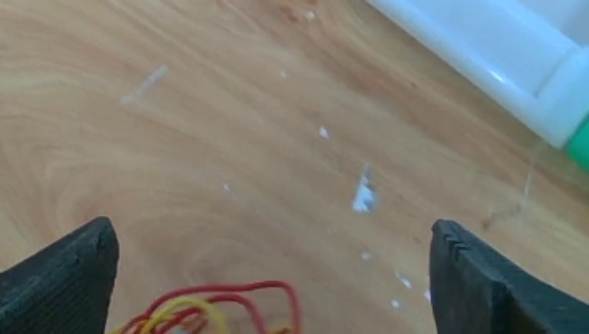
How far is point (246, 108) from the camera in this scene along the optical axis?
0.256 meters

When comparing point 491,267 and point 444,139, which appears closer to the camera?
point 491,267

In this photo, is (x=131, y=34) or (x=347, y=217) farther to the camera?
(x=131, y=34)

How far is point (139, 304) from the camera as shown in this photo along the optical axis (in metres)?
0.230

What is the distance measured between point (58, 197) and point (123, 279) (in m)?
0.040

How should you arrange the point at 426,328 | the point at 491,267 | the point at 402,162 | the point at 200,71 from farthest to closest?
the point at 200,71, the point at 402,162, the point at 426,328, the point at 491,267

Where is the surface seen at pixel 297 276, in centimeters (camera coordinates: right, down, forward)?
(0.1, 3.6, 23.0)

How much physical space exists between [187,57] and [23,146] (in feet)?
0.227

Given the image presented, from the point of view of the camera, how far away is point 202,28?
271 mm

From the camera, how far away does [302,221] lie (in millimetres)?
237

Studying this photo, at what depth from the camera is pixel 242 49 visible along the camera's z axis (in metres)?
0.266

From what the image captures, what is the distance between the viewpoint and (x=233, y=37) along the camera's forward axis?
0.269m

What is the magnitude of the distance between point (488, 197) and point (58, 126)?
0.517 feet

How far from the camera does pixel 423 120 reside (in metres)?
0.249

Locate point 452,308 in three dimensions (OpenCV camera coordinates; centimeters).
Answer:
(3.0, 2.7, 13.1)

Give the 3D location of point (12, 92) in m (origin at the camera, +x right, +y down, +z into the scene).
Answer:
(-0.108, -0.029, 0.266)

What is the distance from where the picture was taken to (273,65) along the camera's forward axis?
0.861 feet

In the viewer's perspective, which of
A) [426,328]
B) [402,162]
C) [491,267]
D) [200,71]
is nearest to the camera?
[491,267]

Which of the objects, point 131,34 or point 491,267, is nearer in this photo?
point 491,267

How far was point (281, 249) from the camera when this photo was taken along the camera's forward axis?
0.234 m

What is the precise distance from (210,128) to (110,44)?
0.057 meters

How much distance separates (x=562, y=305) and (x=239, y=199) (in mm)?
156

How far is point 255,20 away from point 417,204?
0.097 metres
